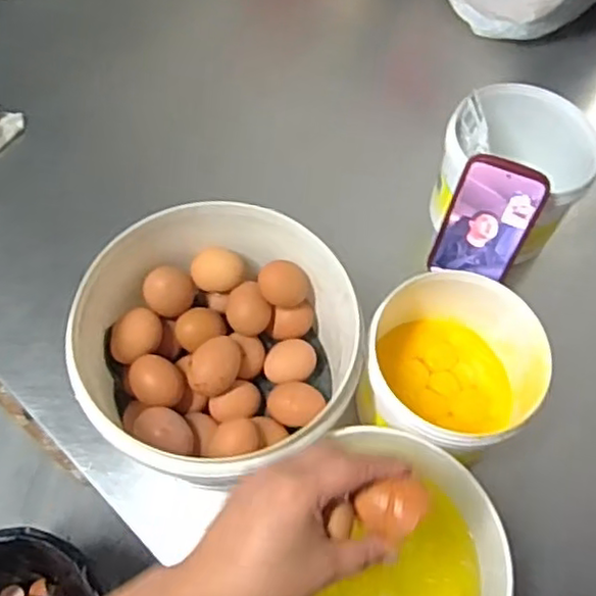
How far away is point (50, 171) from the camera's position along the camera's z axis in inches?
31.38

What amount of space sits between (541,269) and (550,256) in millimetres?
21

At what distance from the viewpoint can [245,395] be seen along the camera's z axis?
639mm

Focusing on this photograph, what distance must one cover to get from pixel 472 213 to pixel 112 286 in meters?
0.351

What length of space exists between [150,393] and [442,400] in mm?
268

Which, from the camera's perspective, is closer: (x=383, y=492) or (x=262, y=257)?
(x=383, y=492)

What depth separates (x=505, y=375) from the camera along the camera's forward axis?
25.55 inches

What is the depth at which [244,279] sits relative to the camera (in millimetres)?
645

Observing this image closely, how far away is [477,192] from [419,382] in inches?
7.53

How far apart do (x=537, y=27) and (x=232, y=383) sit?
647 millimetres

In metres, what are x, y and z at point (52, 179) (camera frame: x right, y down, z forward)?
(-0.285, -0.139, 0.795)

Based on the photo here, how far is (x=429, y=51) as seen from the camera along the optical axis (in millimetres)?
1051

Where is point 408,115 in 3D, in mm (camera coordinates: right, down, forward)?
(187, -306, 1122)

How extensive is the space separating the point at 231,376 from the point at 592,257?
17.41 inches

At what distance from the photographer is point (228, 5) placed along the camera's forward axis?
1.248 metres

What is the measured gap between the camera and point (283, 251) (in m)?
0.623

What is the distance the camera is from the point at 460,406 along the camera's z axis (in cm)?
63.6

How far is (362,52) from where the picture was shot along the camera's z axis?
3.748ft

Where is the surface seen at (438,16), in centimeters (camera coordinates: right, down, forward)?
(21.5, -42.9, 101.5)
